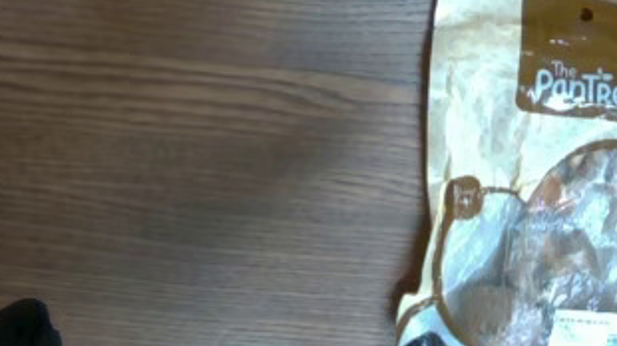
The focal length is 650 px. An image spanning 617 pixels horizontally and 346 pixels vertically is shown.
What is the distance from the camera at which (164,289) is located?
0.358 metres

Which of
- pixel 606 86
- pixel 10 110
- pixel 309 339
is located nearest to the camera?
pixel 606 86

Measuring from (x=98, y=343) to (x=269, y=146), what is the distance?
0.456 ft

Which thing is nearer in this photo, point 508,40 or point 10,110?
point 508,40

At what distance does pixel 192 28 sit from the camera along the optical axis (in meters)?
0.327

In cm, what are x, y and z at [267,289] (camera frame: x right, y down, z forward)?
(-2.0, 6.1, 35.8)

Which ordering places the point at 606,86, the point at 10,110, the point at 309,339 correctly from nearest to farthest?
the point at 606,86, the point at 10,110, the point at 309,339

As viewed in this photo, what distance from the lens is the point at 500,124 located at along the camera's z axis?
1.031ft

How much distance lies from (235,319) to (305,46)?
0.494 ft

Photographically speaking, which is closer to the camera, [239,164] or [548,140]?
[548,140]

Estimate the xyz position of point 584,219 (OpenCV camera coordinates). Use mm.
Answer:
(142, 25, 323)

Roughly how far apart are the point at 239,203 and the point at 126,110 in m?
0.074

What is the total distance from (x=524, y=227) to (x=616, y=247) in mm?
50

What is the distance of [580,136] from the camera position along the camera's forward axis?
1.018 ft

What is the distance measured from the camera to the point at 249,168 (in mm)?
343

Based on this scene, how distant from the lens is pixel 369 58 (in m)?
0.329

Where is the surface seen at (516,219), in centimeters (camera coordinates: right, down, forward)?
(10.8, 2.4, 32.8)

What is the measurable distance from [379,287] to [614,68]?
0.169 metres

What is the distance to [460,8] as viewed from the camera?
1.035 feet

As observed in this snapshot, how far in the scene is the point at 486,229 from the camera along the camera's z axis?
13.01 inches

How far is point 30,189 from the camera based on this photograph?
13.64 inches

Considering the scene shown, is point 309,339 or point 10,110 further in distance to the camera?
point 309,339

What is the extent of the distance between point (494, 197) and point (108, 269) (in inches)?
8.01
